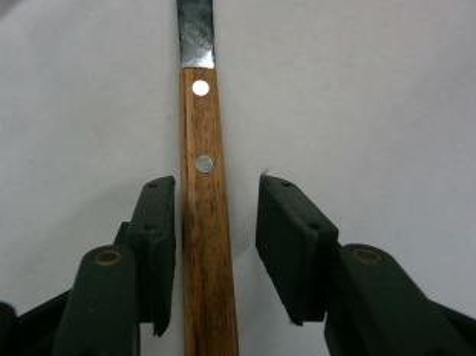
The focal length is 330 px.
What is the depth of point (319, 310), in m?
0.074
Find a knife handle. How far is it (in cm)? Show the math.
Pixel: (208, 291)
Endpoints: (183, 215), (228, 215)
Size in the image = 228 - 183 = 45 px
True size ≈ 1.4 cm
Depth = focal length * true size / size in the image = 330 * 1.4 / 45 = 10.3 cm
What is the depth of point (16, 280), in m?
0.109
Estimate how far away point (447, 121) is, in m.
0.130
